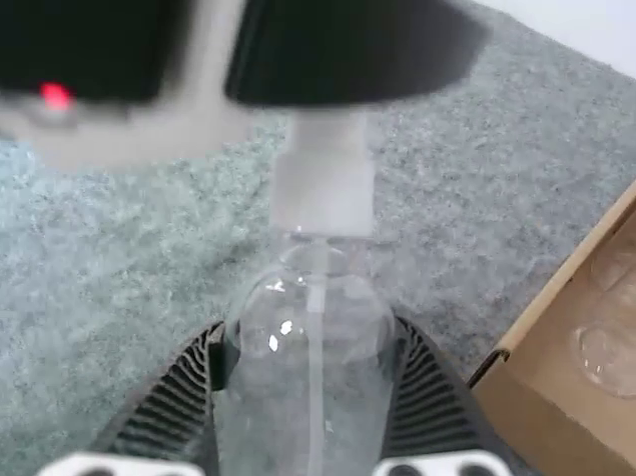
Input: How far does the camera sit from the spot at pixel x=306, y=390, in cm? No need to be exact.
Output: It's about 12 centimetres away.
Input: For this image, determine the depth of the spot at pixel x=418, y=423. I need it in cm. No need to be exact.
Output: 9 centimetres from the camera.
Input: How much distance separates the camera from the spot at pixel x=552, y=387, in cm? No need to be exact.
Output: Maybe 21 centimetres.
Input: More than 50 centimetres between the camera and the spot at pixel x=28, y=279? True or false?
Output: False
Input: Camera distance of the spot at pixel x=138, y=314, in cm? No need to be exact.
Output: Looks like 21 centimetres.
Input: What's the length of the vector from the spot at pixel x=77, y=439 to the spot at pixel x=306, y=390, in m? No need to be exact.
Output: Straight line: 0.12 metres.
